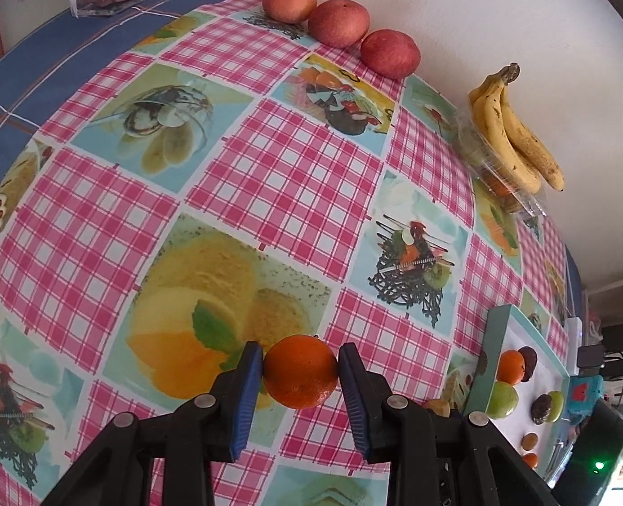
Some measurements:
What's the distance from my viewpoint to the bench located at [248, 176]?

Maybe 18.3 cm.

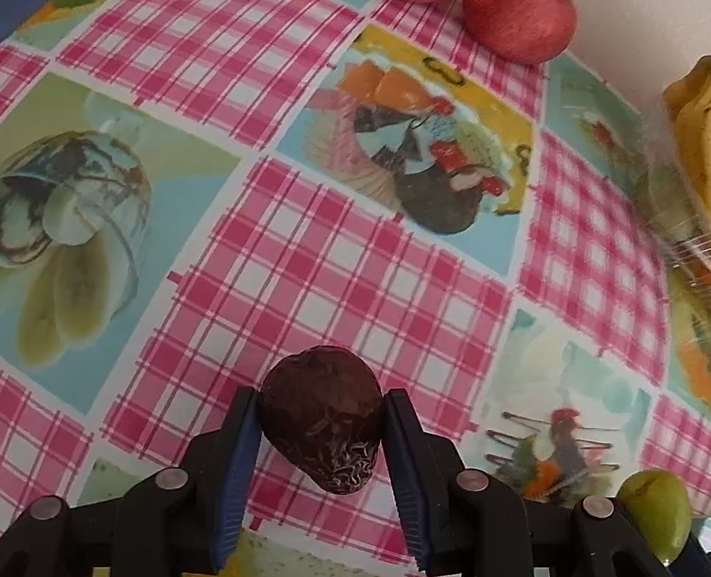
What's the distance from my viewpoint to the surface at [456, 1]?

Maybe 24.7 cm.

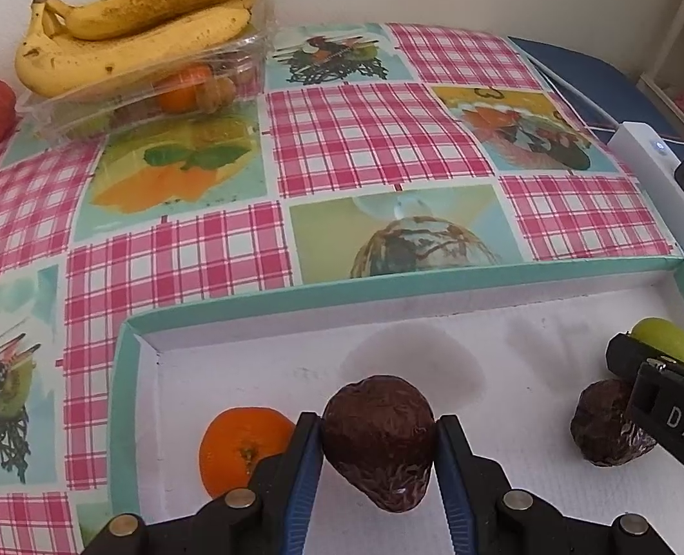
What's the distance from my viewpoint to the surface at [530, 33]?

Maybe 35.7 cm.

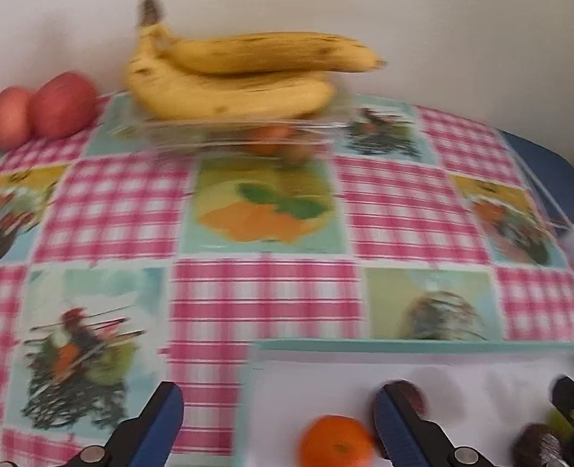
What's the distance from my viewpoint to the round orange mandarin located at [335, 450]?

Maybe 12.8 cm.

